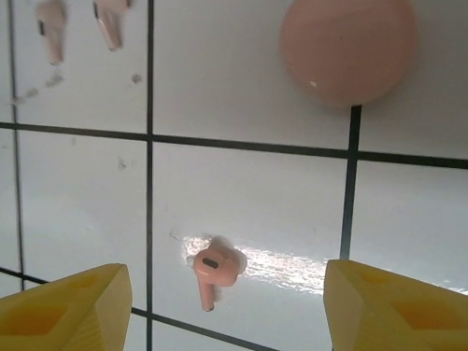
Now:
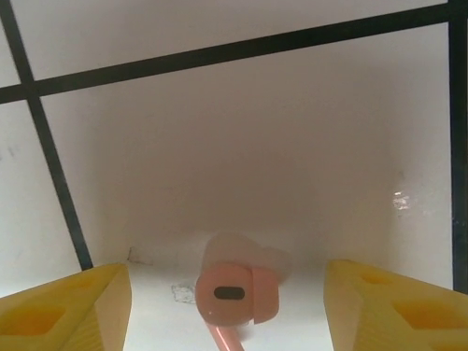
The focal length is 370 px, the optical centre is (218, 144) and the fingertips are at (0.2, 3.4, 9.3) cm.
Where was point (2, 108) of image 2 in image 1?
[134, 142]
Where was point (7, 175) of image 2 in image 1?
[127, 174]
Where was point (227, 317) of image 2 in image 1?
[207, 277]
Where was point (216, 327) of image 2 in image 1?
[201, 282]
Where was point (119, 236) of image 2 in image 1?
[169, 221]
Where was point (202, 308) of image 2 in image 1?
[195, 268]
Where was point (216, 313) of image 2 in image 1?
[202, 273]
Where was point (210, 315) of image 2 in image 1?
[199, 273]
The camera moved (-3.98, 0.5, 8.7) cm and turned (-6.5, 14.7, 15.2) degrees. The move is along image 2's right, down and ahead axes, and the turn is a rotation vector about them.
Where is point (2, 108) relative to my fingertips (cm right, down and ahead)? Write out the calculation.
In image 1: (134, 142)
Lens distortion: small
Corrected for the turn = (134, 142) rotated by (6.5, -14.7, -15.2) degrees = (23, 136)
Disparity in y = 136 - 108 = 28 px
Pixels from centre = 136 - 144 = -8 px
Depth = (focal length * move down - pixels from centre * move ahead) / disparity = (370 * 0.5 - (-8) * 8.7) / 28 = (185 - (-69.6)) / 28 = 254.6 / 28 = 9.1 cm
Right of the camera = (x - centre x) * depth / focal length = (2 - 218) * 9.1 / 370 = -5.3 cm
Down from the camera = (y - centre y) * depth / focal length = (108 - 144) * 9.1 / 370 = -0.9 cm
From the fingertips = (right, down, depth) - fingertips = (-5.3, -0.9, 9.1) - (0.2, 3.4, 9.3) = (-5.5, -4.3, -0.2) cm
Between the fingers? no
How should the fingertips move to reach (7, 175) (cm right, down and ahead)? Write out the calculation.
In image 1: (127, 174)
Lens distortion: small
Corrected for the turn = (127, 174) rotated by (6.5, -14.7, -15.2) degrees = (26, 171)
Disparity in x = 26 - 7 = 19 px
Pixels from centre = 26 - 218 = -192 px
Depth = (focal length * move right - pixels from centre * move ahead) / disparity = (370 * (-3.98) - (-192) * 8.7) / 19 = (-1472.6 - (-1670.4)) / 19 = 197.8 / 19 = 10.4 cm
Right of the camera = (x - centre x) * depth / focal length = (7 - 218) * 10.4 / 370 = -5.9 cm
Down from the camera = (y - centre y) * depth / focal length = (175 - 144) * 10.4 / 370 = 0.9 cm
From the fingertips = (right, down, depth) - fingertips = (-5.9, 0.9, 10.4) - (0.2, 3.4, 9.3) = (-6.1, -2.5, 1.1) cm
Between the fingers? no
